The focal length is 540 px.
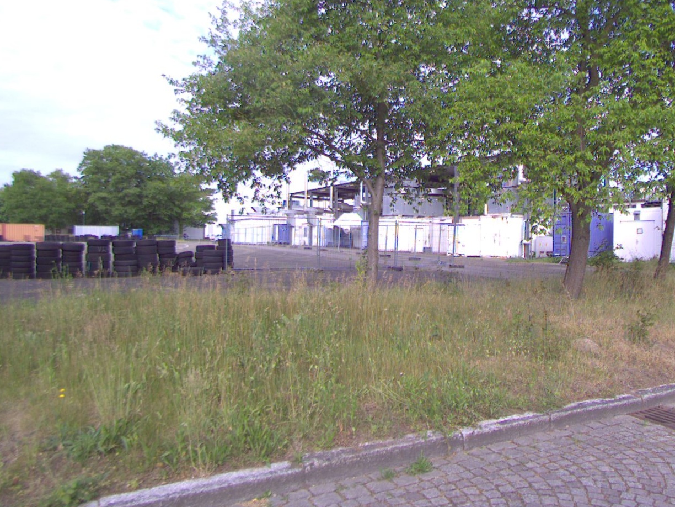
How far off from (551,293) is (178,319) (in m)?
6.44

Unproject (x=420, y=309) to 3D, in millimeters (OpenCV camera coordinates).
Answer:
(1130, 723, 7276)

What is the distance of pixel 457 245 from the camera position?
124 ft

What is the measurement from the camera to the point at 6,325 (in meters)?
5.72

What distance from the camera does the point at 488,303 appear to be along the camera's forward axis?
7959 mm

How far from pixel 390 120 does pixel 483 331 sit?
185 inches

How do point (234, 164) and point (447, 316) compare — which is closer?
point (447, 316)

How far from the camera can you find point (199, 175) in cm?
932

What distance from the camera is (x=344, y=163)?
973 centimetres

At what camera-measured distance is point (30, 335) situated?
549cm

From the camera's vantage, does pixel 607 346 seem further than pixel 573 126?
No

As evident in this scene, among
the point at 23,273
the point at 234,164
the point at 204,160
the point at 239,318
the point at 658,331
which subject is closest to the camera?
the point at 239,318

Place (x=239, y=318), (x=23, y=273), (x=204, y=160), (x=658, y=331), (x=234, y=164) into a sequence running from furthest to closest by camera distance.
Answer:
(x=23, y=273) → (x=234, y=164) → (x=204, y=160) → (x=658, y=331) → (x=239, y=318)

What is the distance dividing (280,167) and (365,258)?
327cm

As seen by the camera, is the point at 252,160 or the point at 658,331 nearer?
the point at 658,331

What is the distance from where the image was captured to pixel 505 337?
5.72 meters

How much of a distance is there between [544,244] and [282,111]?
30.1 meters

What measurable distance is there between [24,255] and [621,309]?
1601 centimetres

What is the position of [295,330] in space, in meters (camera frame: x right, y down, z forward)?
(-0.42, 0.76, 5.71)

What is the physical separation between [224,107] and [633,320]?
742 centimetres

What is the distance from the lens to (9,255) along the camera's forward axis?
16.5 m

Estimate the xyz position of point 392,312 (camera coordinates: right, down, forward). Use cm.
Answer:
(69, 69, 667)

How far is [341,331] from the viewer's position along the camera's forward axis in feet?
19.3
